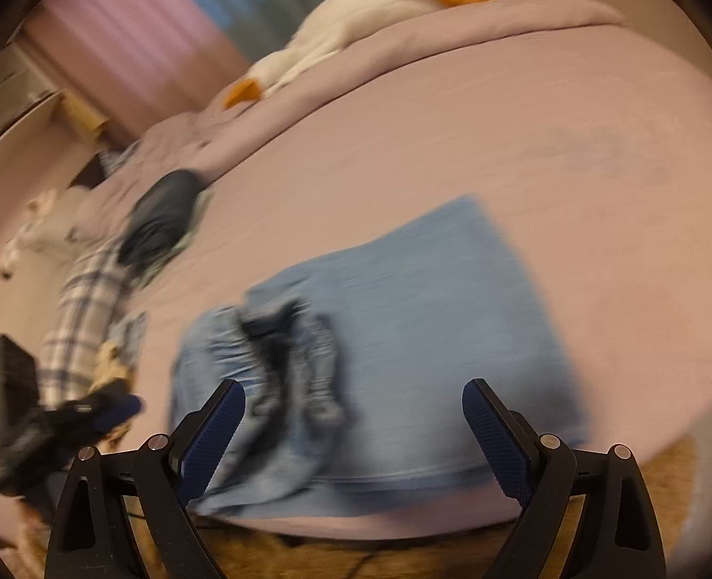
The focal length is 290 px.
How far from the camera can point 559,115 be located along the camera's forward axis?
0.712 feet

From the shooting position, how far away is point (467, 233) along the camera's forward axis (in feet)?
0.673

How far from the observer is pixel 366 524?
13.7cm

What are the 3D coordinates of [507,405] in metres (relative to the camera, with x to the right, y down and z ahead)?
(0.085, 0.064, 0.137)

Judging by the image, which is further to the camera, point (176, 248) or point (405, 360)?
point (176, 248)

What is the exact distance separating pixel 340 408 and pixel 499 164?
0.245 meters

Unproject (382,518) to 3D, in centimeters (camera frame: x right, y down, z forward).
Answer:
(1.6, 13.7, 13.4)

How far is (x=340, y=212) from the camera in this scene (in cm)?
30.3

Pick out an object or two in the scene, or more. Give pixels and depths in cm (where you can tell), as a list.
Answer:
- gathered waistband (287,354)
- dark folded garment (162,218): 48.7 cm
- white goose plush (339,29)

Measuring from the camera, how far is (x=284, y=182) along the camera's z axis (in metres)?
0.420

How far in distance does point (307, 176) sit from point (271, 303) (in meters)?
0.224

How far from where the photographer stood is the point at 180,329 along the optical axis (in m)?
0.372

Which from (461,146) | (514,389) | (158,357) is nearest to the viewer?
(514,389)

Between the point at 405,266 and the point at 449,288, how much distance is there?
41 millimetres

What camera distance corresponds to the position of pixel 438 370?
0.169m

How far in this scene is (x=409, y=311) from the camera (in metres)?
0.199

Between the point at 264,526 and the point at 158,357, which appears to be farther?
the point at 158,357

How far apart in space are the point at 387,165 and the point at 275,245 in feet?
0.524
